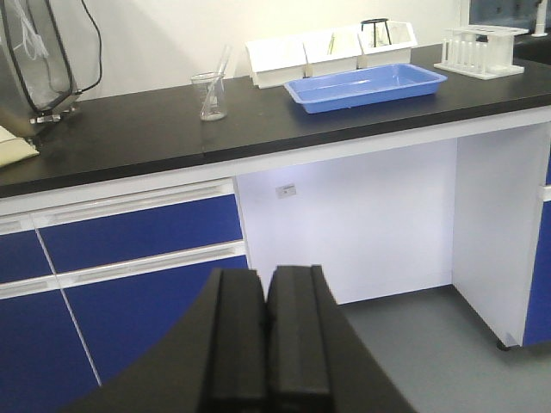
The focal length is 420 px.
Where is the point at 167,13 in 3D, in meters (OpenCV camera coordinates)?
(-0.315, -0.560, 1.350)

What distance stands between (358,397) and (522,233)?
1.137 meters

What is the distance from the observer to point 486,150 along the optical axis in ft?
3.633

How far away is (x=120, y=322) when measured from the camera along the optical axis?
91.8cm

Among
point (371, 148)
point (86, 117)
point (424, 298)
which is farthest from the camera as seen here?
point (424, 298)

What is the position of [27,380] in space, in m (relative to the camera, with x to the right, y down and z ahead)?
(-0.532, 0.424, 0.946)

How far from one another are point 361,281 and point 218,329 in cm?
138.0

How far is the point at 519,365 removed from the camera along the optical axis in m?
1.137

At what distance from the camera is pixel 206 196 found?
837 millimetres

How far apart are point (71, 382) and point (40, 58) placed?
0.819 m

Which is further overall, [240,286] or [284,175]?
[284,175]

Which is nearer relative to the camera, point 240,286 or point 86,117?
point 240,286

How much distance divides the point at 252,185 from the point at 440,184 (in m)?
0.573

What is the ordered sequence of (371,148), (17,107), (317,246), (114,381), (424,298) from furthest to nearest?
1. (424,298)
2. (317,246)
3. (17,107)
4. (371,148)
5. (114,381)

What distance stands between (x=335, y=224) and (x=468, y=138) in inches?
17.59

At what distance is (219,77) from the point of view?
948 millimetres

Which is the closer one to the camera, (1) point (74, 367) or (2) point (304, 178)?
(1) point (74, 367)

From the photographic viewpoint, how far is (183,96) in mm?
1267

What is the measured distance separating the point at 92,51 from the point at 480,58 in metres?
1.128

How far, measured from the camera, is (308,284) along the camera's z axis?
3.98 inches

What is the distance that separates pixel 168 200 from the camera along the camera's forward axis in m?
0.831

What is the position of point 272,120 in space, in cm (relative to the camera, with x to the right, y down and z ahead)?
(1.2, -15.1, 91.5)

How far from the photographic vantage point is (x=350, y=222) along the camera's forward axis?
1.312 meters
